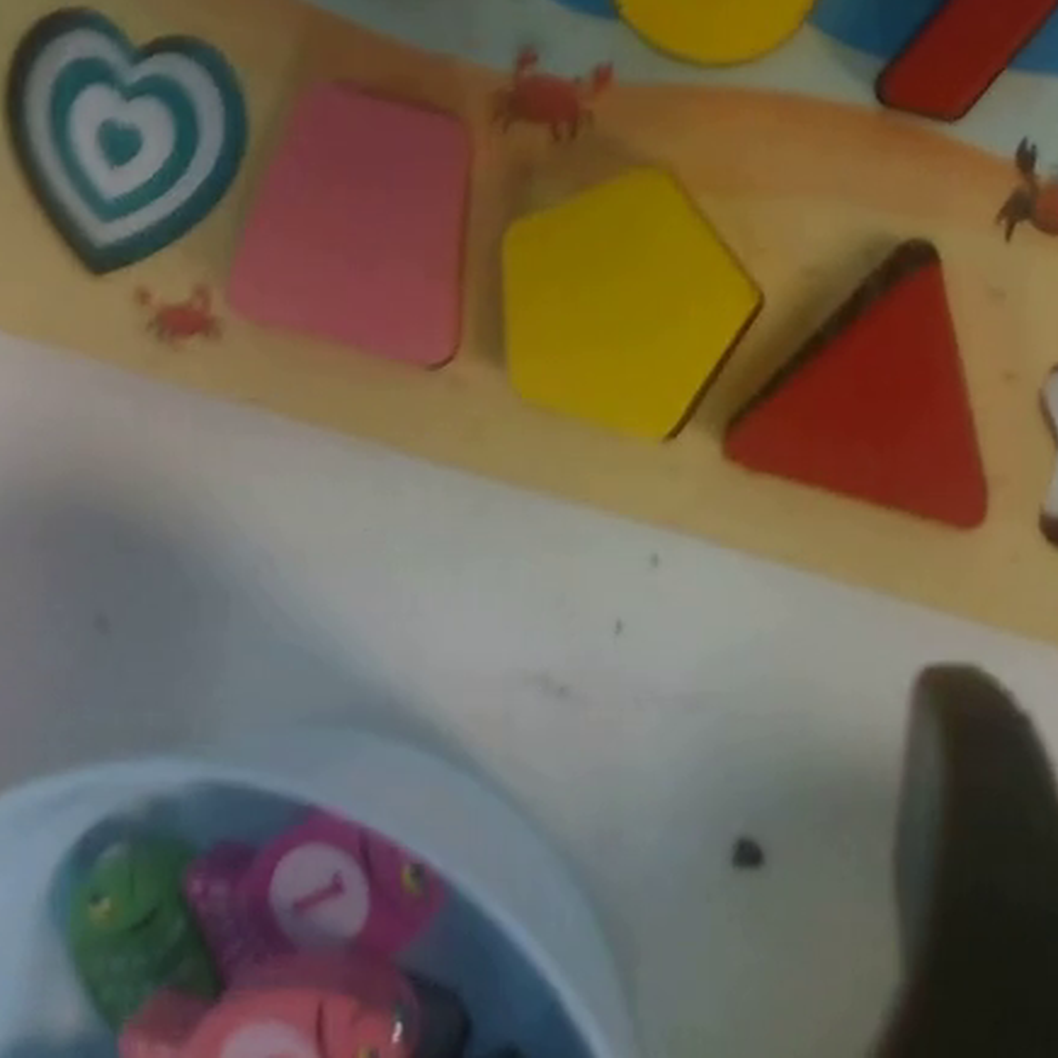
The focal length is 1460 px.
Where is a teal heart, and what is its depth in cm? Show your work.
Location: (129, 134)
Endpoints: (74, 11), (183, 230)
Size in the image = sqrt((183 - 74)^2 + (230 - 11)^2) = 245 px
Real size: about 3.6 cm
Depth = focal length * real size / size in the image = 1460 * 3.6 / 245 = 21.5 cm
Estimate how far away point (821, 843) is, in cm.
22.6
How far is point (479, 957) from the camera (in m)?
0.232
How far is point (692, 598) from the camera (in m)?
0.226
